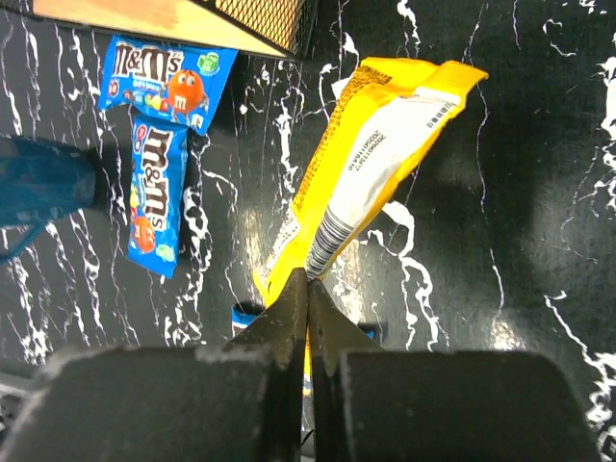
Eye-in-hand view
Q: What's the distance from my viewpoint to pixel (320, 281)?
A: 13.2 centimetres.
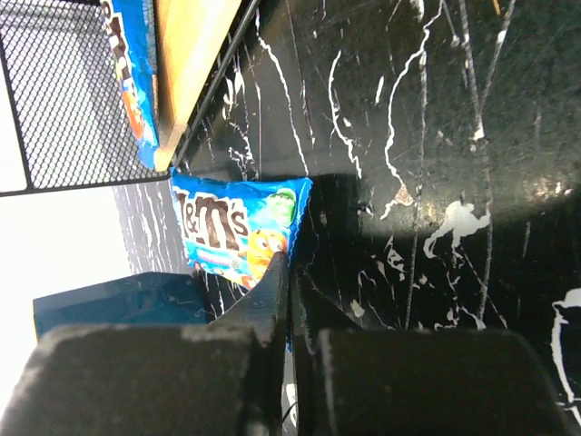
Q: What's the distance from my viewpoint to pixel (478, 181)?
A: 8.4 centimetres.
